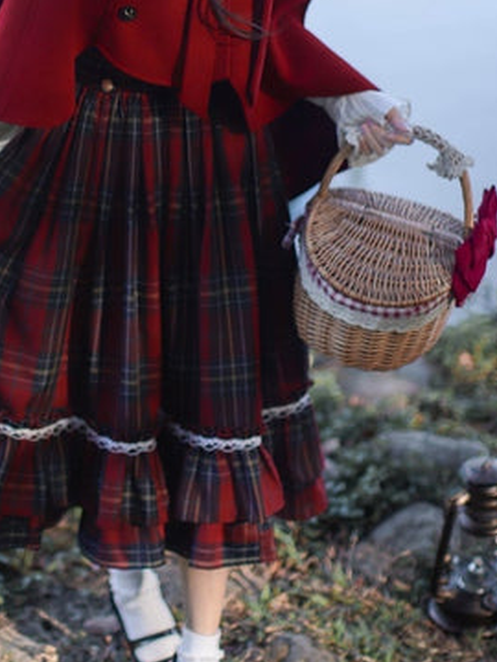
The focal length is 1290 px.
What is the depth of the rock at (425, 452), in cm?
310.7
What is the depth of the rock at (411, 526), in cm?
286.3
